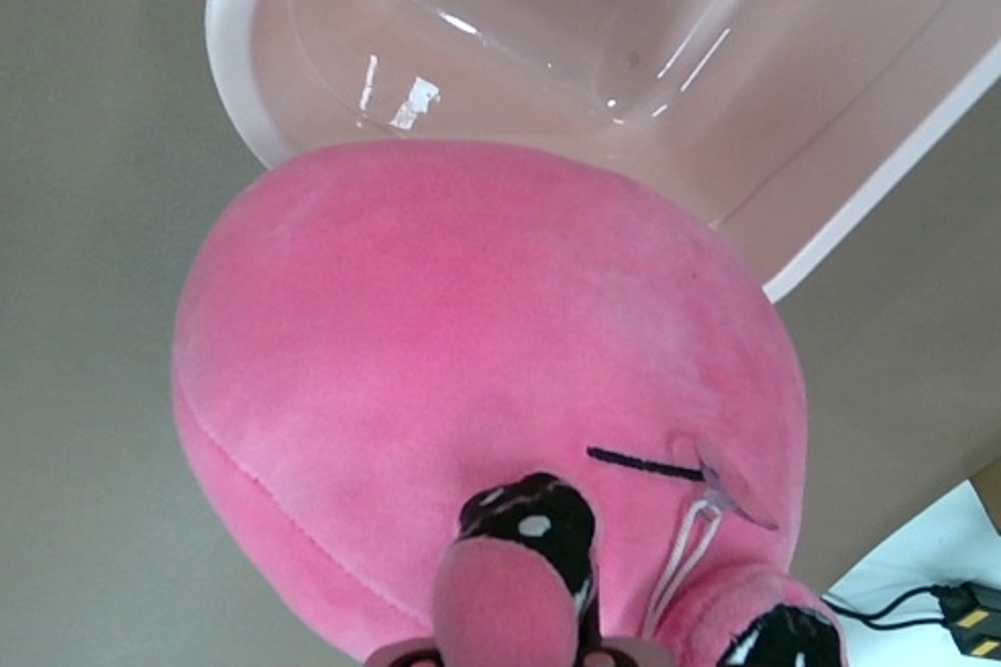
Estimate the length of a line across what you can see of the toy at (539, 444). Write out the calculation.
Physical size ≈ 14.4 cm
Edge pixels: (229, 526), (799, 377)
Apparent size = √((799 − 229)² + (526 − 377)²) = 589 px
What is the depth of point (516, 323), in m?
0.177
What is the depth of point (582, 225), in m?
0.202
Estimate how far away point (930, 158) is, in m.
0.472
